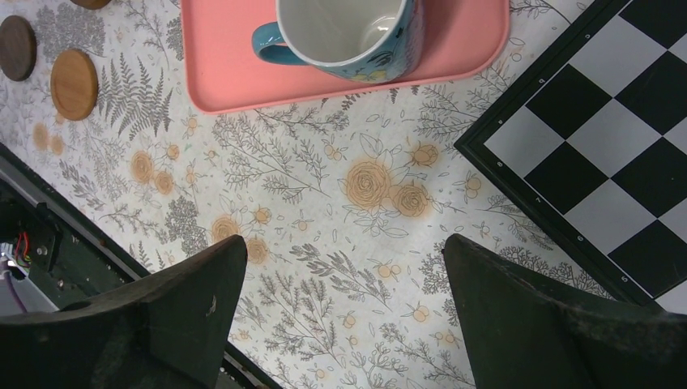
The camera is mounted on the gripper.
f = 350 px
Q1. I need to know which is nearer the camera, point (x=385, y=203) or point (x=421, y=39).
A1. Point (x=421, y=39)

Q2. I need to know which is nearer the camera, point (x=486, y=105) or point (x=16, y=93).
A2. Point (x=486, y=105)

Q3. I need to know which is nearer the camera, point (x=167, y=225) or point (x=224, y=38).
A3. Point (x=224, y=38)

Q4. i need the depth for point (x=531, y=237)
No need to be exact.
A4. About 0.26 m

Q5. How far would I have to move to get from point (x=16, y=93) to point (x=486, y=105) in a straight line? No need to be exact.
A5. About 0.65 m

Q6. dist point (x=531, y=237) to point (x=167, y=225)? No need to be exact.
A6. About 0.38 m

